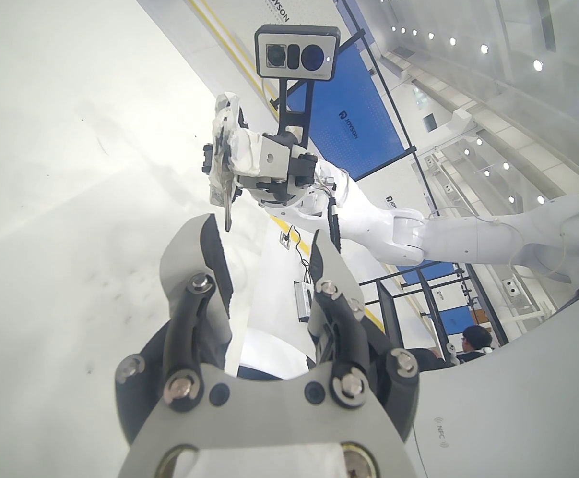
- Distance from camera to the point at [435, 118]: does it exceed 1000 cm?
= No
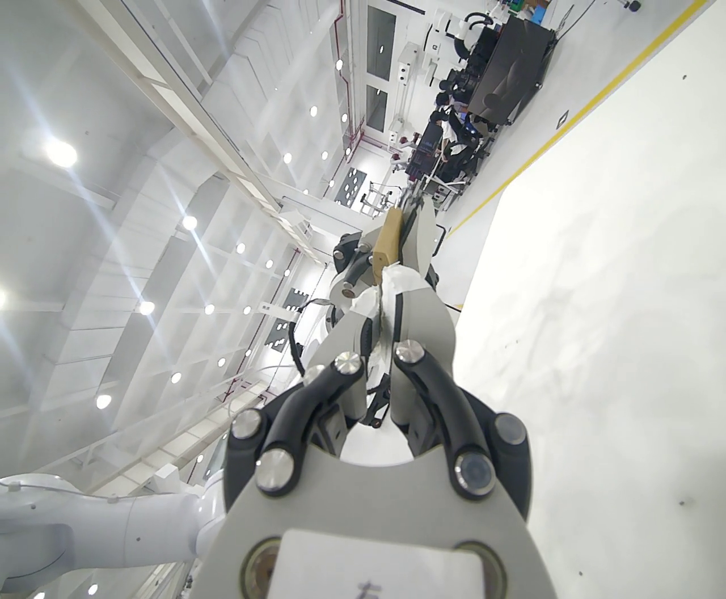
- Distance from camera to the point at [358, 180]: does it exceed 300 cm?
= Yes
